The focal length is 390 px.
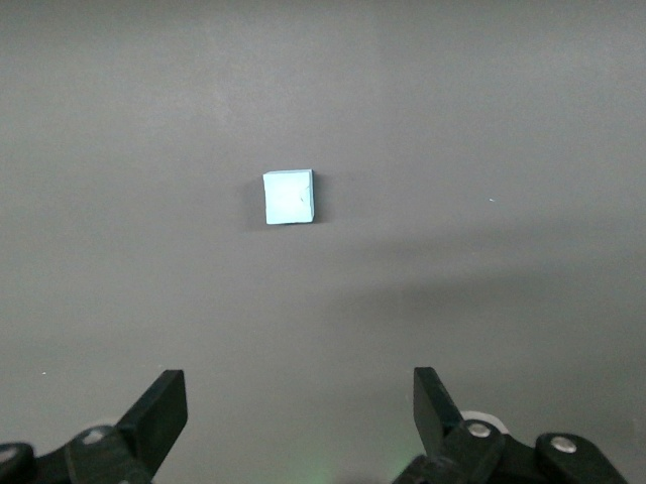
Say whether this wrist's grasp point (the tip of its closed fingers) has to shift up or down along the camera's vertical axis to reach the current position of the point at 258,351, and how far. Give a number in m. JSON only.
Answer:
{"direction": "down", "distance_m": 0.100}

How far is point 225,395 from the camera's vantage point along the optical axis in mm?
621

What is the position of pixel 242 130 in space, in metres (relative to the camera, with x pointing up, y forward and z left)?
(0.156, 0.527, 0.112)

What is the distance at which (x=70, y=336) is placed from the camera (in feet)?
1.975

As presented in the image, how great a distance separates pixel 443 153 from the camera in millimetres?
527

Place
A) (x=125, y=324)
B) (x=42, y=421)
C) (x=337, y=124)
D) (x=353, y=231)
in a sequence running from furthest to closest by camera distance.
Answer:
(x=42, y=421) → (x=125, y=324) → (x=353, y=231) → (x=337, y=124)

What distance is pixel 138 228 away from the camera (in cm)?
56.0

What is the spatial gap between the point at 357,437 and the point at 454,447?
1.942 feet

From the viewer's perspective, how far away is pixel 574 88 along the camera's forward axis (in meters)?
0.504

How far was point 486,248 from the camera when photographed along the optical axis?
1.826 feet

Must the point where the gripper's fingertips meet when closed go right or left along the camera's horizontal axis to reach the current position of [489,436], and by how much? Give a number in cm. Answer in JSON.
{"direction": "right", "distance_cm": 5.3}

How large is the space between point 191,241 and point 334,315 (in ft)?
0.772

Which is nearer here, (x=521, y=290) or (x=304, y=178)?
(x=304, y=178)

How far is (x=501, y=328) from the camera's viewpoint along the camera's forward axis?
584 mm

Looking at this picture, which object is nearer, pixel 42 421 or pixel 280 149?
pixel 280 149

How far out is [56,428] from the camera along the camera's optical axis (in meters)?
0.642

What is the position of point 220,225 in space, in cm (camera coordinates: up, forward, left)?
(3.0, 55.7, 15.0)

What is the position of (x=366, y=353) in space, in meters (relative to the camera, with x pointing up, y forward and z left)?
(-0.164, 0.598, -0.062)

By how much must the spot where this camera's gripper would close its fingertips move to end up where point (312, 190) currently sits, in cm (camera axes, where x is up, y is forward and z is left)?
(13.6, 35.1, 0.8)

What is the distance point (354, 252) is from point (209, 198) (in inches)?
8.62

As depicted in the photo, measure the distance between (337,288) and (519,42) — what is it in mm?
403

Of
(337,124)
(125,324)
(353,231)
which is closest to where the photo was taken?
(337,124)

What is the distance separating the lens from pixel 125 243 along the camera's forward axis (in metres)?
0.566

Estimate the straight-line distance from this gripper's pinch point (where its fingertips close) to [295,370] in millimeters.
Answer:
464

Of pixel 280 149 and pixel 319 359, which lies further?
pixel 319 359

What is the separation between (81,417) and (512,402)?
0.697 m

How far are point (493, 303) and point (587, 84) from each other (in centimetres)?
31.7
